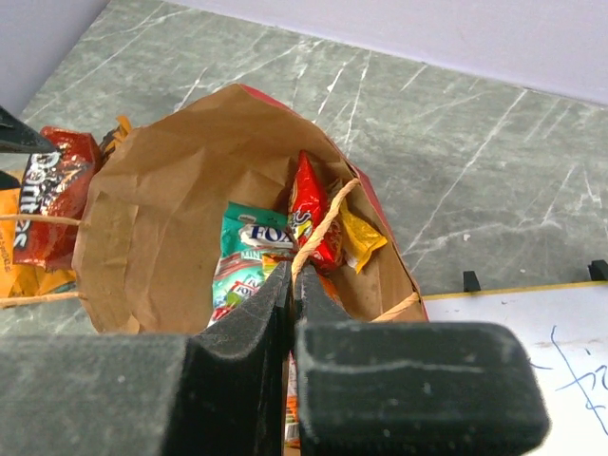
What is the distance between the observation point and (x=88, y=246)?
34.9 cm

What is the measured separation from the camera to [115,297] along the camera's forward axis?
14.38 inches

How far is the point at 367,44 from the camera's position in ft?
1.99

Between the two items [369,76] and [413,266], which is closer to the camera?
[413,266]

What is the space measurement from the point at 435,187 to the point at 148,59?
54.1 centimetres

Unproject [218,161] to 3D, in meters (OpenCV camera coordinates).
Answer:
(-0.094, -0.065, 0.382)

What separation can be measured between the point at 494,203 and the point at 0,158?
77.9 centimetres

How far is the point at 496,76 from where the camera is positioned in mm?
556

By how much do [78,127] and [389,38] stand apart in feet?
1.75

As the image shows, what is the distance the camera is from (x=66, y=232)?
0.43 m

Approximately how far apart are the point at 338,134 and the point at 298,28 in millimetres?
227

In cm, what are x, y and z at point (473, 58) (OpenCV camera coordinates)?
(24.2, -24.8, 55.1)

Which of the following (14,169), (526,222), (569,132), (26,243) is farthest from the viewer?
(14,169)

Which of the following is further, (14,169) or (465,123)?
(14,169)

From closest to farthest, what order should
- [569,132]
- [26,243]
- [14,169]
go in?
1. [26,243]
2. [569,132]
3. [14,169]

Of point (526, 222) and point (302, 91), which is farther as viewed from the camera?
point (302, 91)

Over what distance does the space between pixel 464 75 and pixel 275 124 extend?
14.64 inches

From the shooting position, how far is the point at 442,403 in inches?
1.55

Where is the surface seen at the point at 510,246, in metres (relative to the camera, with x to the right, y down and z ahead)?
(0.252, 0.027, 0.468)

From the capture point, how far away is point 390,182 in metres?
0.52

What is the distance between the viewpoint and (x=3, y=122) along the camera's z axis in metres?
0.35

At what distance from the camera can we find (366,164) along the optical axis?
533 mm

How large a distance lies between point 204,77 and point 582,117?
580 millimetres
